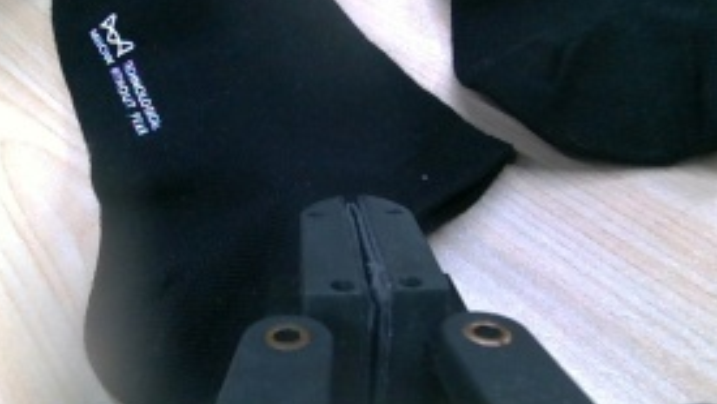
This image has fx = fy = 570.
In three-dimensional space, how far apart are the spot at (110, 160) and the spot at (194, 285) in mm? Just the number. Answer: 54
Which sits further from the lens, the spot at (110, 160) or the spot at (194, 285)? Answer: spot at (110, 160)
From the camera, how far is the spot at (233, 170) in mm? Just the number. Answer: 131
